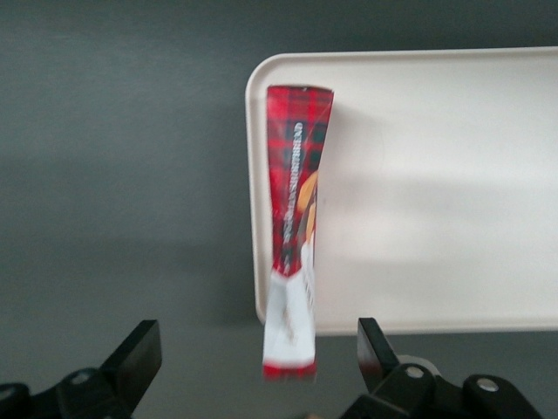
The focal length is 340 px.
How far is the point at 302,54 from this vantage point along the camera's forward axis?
0.285 m

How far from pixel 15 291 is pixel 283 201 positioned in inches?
12.60

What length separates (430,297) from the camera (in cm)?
34.4

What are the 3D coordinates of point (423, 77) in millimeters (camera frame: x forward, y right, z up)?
(294, 124, 119)

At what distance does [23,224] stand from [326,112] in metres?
0.316

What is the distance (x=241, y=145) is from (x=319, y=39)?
11.3 centimetres

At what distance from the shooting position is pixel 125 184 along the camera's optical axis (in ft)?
1.053

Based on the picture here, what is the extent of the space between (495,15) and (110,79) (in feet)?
1.100

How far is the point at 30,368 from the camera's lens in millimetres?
373

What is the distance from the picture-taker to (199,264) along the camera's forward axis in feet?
1.119

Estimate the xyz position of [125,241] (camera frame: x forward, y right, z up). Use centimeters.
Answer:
(33.5, -15.6, -2.7)

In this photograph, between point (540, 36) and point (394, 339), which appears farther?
point (394, 339)

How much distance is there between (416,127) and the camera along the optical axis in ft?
0.998

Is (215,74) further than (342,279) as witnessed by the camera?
No

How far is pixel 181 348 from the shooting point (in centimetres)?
36.6

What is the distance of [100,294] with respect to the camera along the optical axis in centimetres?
35.0

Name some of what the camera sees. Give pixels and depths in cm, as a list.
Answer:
- red cookie box (292,192): 21.7 cm
- tray (436,175): 31.5 cm

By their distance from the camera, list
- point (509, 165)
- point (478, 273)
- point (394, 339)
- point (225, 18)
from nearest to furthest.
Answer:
1. point (225, 18)
2. point (509, 165)
3. point (478, 273)
4. point (394, 339)
